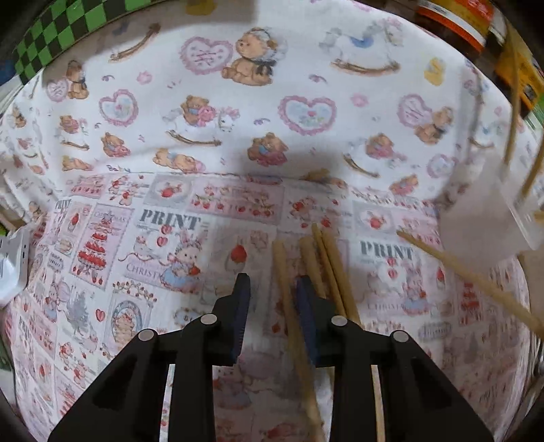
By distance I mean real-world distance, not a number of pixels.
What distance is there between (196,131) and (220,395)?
0.574 ft

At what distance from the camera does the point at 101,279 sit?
119 mm

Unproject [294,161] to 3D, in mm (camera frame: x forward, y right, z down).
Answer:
(157, 18, -51)

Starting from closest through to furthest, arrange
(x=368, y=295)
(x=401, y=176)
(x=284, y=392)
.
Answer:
(x=284, y=392) < (x=368, y=295) < (x=401, y=176)

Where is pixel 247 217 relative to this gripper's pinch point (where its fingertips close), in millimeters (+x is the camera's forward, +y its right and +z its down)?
(23, -17, -42)

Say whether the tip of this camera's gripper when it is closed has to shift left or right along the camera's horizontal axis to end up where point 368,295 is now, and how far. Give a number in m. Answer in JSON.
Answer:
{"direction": "right", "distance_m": 0.069}

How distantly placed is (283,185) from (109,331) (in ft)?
0.59

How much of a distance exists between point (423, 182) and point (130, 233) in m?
0.26

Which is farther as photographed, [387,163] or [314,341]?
[387,163]

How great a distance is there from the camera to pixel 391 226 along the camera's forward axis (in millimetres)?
159

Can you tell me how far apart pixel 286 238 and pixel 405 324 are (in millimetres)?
113

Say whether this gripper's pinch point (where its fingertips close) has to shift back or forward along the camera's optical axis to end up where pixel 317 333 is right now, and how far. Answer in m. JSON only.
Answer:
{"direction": "back", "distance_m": 0.058}

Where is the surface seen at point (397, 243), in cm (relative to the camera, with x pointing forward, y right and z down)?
(15.1, 10.6, 1.4)

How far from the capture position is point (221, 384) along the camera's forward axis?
0.10 meters

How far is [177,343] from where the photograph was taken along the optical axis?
2.46 inches

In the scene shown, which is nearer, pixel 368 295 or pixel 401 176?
pixel 368 295

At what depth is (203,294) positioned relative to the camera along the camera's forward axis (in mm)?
124

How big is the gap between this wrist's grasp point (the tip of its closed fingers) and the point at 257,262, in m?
0.02

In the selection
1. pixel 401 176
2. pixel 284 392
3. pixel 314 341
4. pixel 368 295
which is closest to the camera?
pixel 314 341

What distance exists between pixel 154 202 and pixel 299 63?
0.15m

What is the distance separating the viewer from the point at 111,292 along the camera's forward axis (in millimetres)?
116

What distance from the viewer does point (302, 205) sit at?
162 millimetres

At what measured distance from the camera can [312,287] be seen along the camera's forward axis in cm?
10.4

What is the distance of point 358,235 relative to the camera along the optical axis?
15.2 cm

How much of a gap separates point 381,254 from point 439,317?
0.08 m

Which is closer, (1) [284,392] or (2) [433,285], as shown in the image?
(1) [284,392]

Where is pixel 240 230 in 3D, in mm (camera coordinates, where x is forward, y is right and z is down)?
(148, -22, 2)
